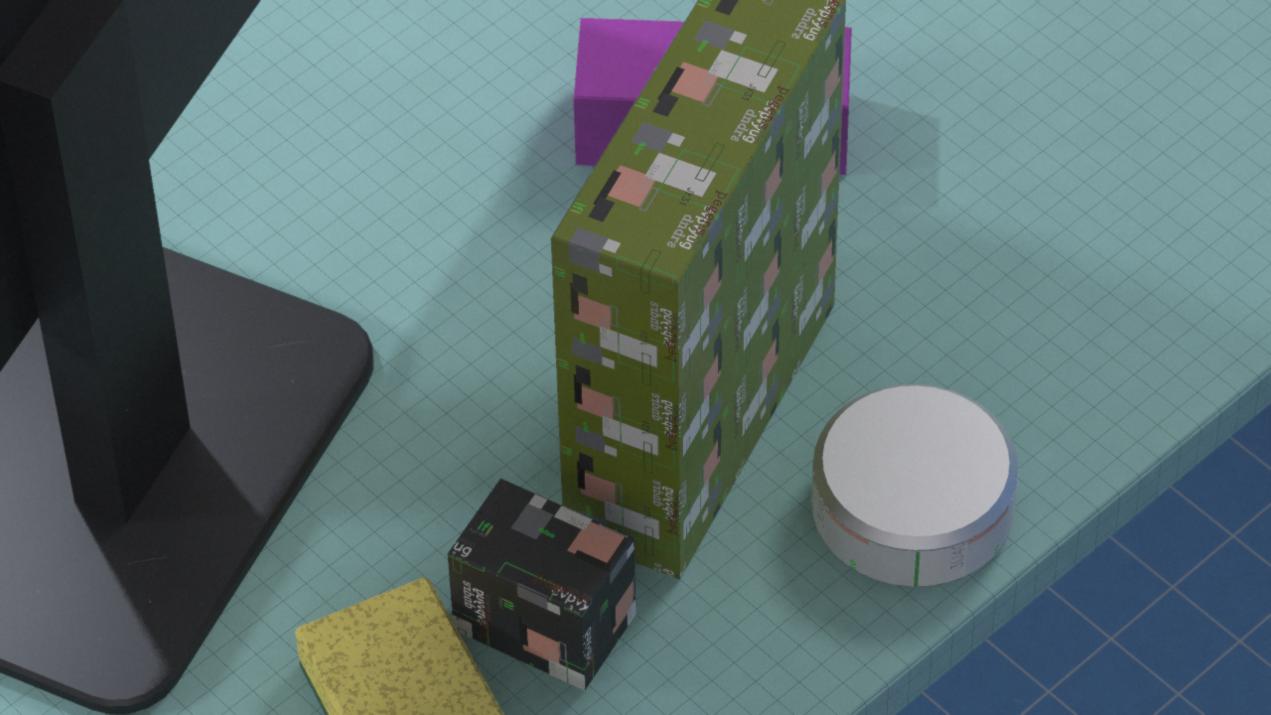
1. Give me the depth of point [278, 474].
Roughly 1.85m.
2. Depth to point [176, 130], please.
Roughly 1.98m.
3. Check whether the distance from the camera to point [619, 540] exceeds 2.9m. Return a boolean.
False
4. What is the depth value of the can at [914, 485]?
Roughly 1.81m.
